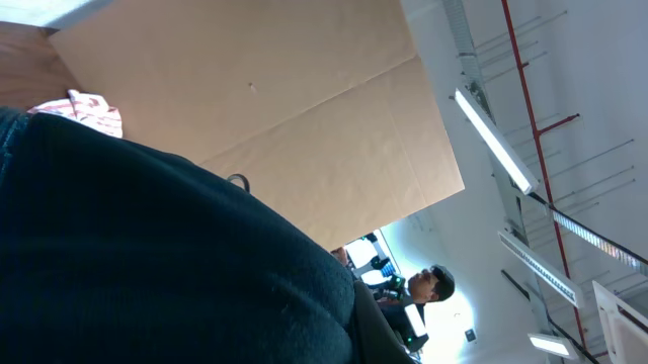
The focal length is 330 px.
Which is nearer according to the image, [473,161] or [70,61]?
[70,61]

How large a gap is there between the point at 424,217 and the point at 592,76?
201.4cm

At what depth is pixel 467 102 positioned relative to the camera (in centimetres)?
322.5

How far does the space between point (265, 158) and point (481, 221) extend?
11.435ft

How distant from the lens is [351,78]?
0.827m

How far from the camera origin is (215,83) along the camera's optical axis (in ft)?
2.625

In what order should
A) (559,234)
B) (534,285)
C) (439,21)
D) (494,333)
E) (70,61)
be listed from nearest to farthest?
(70,61), (439,21), (559,234), (534,285), (494,333)

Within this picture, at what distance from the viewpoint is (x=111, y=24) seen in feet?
2.416

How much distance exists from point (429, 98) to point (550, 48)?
9.230ft

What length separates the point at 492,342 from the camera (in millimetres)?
4347

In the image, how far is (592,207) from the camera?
334.1 cm

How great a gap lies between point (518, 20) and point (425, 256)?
253.0 centimetres

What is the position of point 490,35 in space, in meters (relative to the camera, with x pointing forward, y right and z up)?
(2.903, 1.459, 1.307)

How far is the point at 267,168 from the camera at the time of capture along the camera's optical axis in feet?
2.901

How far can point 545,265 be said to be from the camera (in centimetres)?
318.3

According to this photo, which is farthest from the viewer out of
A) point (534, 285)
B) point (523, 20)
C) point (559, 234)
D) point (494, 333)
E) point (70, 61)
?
point (494, 333)

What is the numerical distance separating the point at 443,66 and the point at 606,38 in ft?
4.353

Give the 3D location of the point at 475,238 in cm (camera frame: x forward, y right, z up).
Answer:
(379.7, 172.3, -64.5)

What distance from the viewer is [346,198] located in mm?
937

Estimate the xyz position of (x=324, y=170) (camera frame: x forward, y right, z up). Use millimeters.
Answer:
(902, -6, 33)

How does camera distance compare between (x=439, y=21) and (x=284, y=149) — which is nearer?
(x=284, y=149)

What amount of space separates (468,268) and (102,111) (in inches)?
159.41

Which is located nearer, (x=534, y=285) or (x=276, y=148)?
(x=276, y=148)
